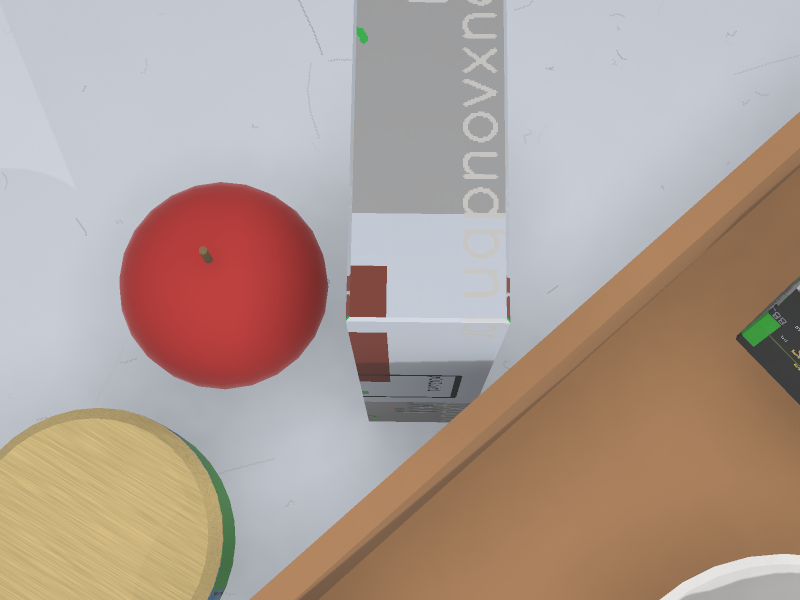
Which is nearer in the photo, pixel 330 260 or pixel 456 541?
pixel 456 541

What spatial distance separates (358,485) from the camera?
15.19 inches

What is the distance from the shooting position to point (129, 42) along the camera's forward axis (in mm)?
427

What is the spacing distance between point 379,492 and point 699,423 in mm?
164

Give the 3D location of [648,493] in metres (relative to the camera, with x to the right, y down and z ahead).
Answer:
(0.086, 0.067, 0.382)

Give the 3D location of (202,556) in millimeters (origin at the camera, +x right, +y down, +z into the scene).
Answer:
(-62, 81, 346)

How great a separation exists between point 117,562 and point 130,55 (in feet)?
0.638

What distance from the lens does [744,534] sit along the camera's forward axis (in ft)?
1.242

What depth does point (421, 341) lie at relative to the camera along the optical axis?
25.4 centimetres

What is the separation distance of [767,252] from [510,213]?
0.095 metres

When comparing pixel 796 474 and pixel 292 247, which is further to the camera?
pixel 796 474

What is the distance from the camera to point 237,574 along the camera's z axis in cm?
37.9

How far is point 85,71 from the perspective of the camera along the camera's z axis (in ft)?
1.391

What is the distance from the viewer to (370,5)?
9.90 inches

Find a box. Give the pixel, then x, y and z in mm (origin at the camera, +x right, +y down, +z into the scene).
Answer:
(427, 204), at (6, -21, 240)

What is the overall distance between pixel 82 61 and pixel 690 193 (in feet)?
0.778

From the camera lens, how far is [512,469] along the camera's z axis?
384 mm

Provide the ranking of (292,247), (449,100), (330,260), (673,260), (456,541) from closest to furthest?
1. (449,100)
2. (673,260)
3. (292,247)
4. (456,541)
5. (330,260)
